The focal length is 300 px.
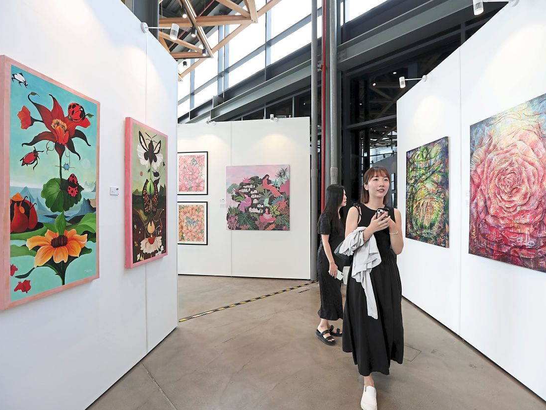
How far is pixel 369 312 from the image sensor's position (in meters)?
2.25

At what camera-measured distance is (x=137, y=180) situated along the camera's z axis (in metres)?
2.90

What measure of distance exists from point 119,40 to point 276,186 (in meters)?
3.97

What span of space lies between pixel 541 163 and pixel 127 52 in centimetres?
357

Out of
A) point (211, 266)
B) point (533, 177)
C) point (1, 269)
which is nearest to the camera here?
point (1, 269)

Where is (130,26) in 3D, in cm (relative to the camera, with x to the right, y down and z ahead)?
(-131, -164, 285)

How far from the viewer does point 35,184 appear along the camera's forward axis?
72.7 inches

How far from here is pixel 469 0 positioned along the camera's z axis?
13.3ft

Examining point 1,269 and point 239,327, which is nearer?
point 1,269

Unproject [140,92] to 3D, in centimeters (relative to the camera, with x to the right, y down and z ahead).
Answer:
(-130, -110, 303)

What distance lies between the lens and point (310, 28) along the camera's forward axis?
6.83 metres

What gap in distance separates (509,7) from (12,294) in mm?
4222

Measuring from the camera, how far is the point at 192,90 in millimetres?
10930

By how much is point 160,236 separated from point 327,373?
2140 millimetres

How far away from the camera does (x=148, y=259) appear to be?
306cm

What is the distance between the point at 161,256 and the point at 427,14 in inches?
201

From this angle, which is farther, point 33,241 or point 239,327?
point 239,327

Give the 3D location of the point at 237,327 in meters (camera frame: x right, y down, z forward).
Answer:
(-0.44, 1.52, 3.79)

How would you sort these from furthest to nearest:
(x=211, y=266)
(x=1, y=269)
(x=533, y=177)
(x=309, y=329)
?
(x=211, y=266)
(x=309, y=329)
(x=533, y=177)
(x=1, y=269)

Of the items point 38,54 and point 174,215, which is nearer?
point 38,54

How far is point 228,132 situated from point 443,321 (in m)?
5.11

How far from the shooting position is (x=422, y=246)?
13.7ft

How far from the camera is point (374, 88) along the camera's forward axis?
19.5ft
